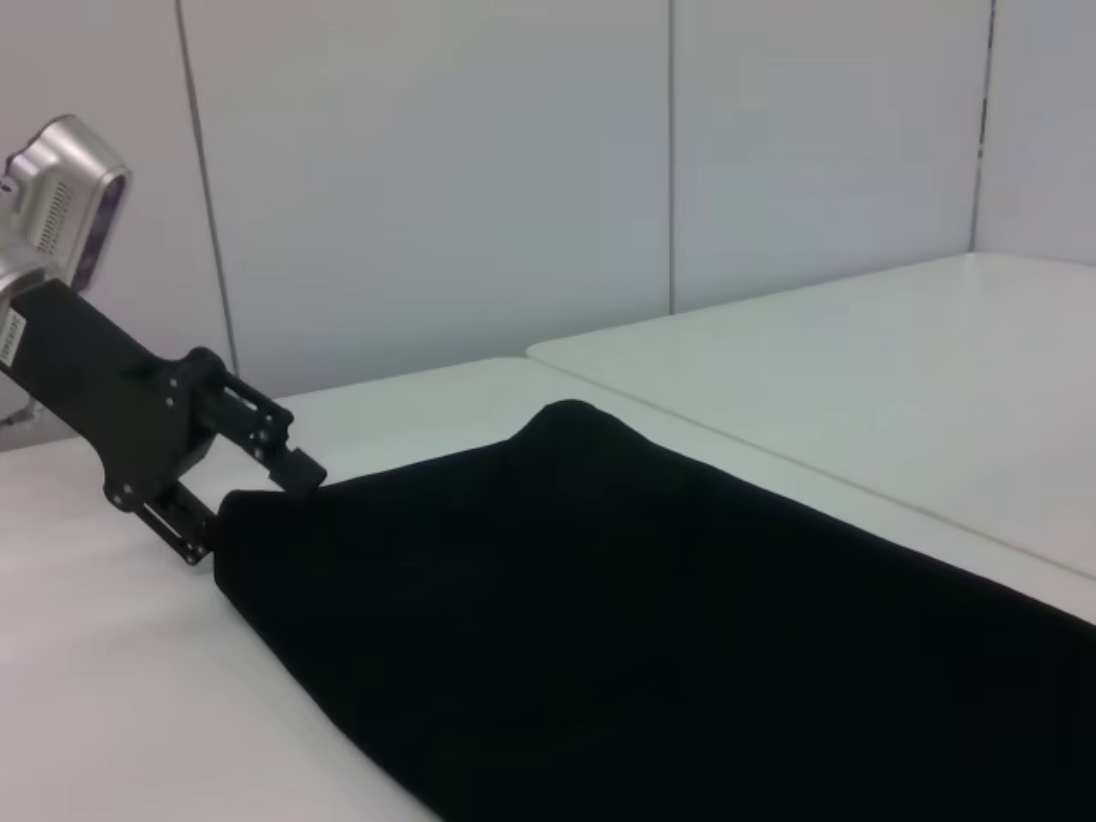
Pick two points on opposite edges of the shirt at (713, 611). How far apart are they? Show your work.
True span ≈ 34.6 cm
Endpoints: (238, 611), (1059, 611)
Apparent span = 1059 − 238 = 821 px
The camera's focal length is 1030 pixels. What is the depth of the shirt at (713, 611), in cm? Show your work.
Distance from the camera = focal length × true span ÷ apparent span = 1030 × 34.6 ÷ 821 = 43.4 cm
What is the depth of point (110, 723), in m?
0.388
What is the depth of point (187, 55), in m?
0.737
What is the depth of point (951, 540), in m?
0.495
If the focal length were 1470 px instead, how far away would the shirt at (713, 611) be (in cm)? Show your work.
Distance from the camera = focal length × true span ÷ apparent span = 1470 × 34.6 ÷ 821 = 62.0 cm
